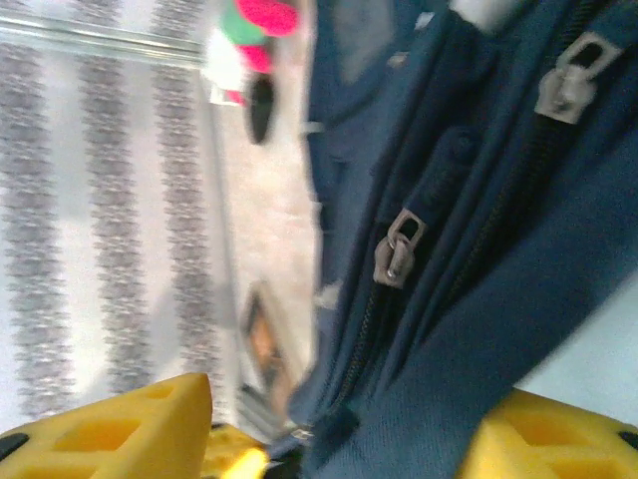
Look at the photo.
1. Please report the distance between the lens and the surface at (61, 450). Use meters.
0.060
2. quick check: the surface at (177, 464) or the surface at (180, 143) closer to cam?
surface at (177, 464)
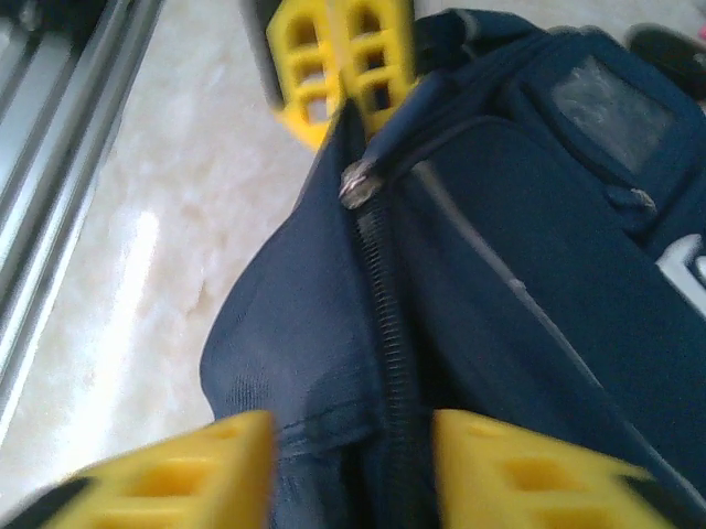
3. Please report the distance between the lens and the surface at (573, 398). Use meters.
0.156
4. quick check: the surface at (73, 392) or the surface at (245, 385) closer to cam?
surface at (245, 385)
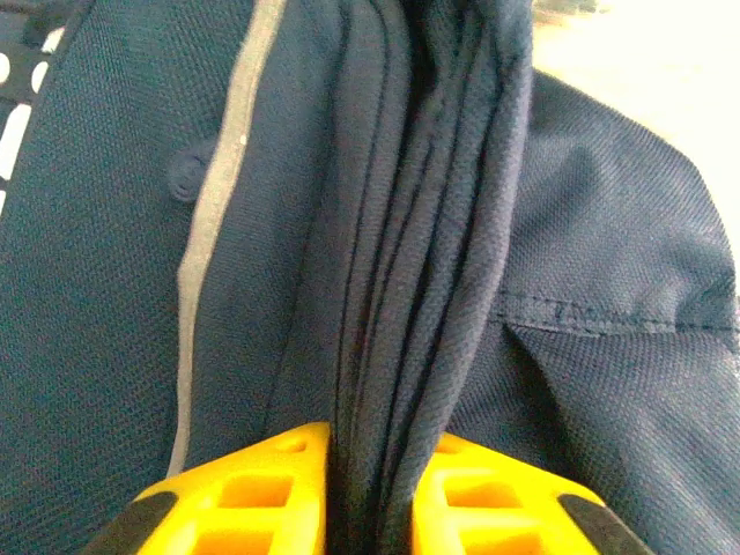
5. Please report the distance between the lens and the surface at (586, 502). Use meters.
0.062
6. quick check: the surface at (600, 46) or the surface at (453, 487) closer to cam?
surface at (453, 487)
